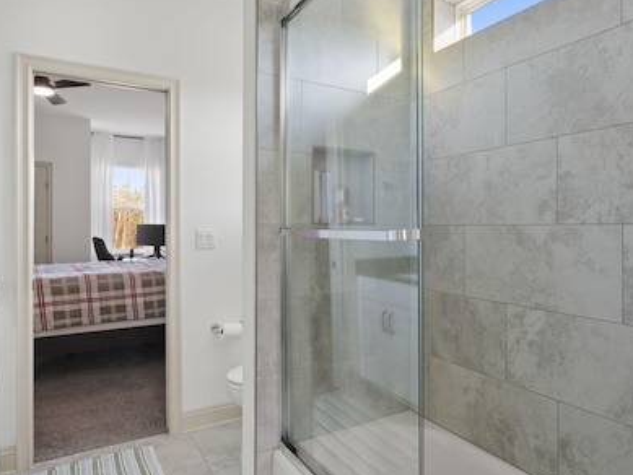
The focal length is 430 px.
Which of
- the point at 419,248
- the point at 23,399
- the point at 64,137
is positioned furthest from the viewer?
the point at 64,137

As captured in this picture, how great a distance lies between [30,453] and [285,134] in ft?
7.18

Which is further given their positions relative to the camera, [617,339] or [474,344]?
[474,344]

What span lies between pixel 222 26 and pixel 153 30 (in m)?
0.45

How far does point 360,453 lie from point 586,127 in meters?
1.36

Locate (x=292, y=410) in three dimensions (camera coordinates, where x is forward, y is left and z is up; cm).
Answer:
(180, 10, -72)

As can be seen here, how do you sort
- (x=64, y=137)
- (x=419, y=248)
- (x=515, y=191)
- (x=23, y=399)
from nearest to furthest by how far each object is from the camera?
(x=419, y=248) → (x=515, y=191) → (x=23, y=399) → (x=64, y=137)

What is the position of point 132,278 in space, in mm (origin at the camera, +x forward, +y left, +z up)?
(4000, 1710, -384)

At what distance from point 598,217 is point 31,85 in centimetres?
280

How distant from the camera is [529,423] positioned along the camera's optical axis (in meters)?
1.63

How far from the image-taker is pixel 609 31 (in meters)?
1.38

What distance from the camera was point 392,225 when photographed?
1.27 m

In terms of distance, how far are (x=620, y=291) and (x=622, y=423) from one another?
414 millimetres

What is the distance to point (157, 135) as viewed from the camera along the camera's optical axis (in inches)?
293

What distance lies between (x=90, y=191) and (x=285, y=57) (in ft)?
20.1

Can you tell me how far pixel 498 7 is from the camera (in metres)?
1.84

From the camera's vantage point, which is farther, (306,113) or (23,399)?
(23,399)

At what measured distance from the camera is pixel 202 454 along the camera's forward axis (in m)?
2.45

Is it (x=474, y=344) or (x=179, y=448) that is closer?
(x=474, y=344)

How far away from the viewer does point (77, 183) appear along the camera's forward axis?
264 inches

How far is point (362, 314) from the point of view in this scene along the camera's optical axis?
150 cm

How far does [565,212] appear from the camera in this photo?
5.01 ft

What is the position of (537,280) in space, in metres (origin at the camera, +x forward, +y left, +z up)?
(1.62, -0.84, -0.16)
